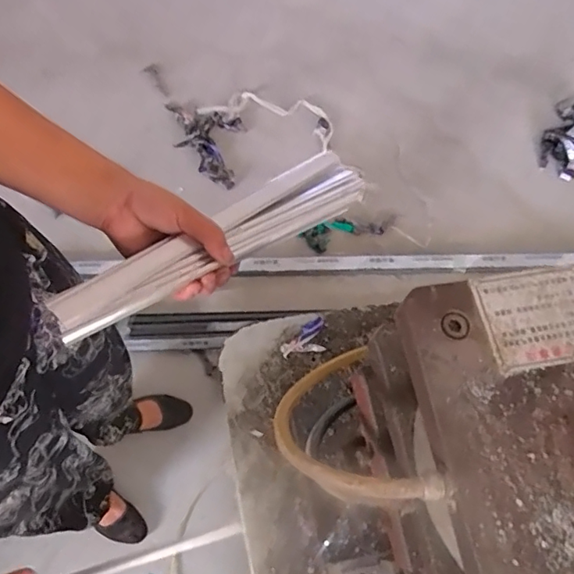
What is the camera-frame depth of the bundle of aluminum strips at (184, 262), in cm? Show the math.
Edge pixels: (60, 330), (356, 170)
Real size parallel to the image plane ≈ 32.7 cm
Apparent size = √((356 − 60)² + (330 − 170)²) = 336 px
Focal length ≈ 520 px
Depth = focal length × real size ÷ apparent size = 520 × 32.7 ÷ 336 = 50.6 cm
